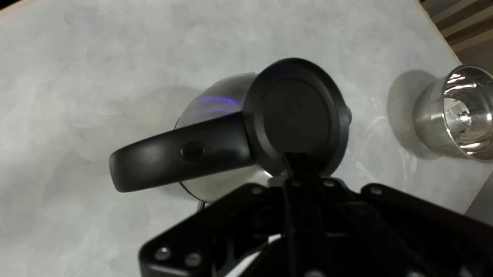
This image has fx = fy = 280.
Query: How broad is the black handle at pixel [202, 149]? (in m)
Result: 0.036
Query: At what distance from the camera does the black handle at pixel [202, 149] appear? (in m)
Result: 0.203
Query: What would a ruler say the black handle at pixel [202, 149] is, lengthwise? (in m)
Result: 0.112
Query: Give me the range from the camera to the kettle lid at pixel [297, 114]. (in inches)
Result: 8.0
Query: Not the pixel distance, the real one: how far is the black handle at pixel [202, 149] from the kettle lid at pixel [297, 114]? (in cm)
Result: 7.2
